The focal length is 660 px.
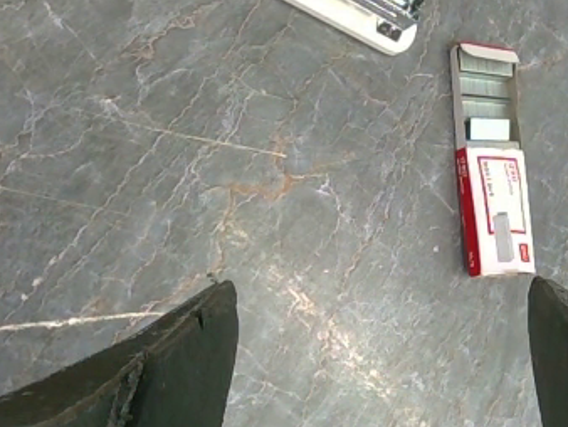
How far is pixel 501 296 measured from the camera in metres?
0.348

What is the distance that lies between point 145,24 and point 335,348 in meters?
0.169

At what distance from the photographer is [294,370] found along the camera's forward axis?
0.304 meters

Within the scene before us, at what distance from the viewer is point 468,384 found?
0.335m

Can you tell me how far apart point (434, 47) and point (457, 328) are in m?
0.151

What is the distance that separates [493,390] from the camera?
13.38 inches

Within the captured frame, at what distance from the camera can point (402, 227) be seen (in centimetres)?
33.1

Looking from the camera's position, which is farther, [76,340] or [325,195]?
[325,195]

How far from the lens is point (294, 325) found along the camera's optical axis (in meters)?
0.306

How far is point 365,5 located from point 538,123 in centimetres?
13.0

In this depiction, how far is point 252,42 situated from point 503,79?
142 millimetres

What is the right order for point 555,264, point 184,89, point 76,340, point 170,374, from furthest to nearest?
1. point 555,264
2. point 184,89
3. point 76,340
4. point 170,374

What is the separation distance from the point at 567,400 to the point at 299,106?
0.754ft

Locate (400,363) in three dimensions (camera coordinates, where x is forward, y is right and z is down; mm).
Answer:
(323, 58, 75)

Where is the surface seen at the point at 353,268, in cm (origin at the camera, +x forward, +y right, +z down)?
(32.0, 3.4, 2.7)

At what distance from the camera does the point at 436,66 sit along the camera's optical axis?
34.9cm

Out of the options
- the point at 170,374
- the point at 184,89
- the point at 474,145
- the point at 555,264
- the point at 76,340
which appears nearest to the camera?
the point at 170,374

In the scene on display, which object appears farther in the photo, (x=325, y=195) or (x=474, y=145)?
(x=474, y=145)

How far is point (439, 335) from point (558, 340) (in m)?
0.223

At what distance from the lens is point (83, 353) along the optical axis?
27.6 cm

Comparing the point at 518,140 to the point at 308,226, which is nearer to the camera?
the point at 308,226

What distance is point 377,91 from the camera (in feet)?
1.098

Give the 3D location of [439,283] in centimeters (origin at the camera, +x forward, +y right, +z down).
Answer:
(33.5, 8.1, 3.6)
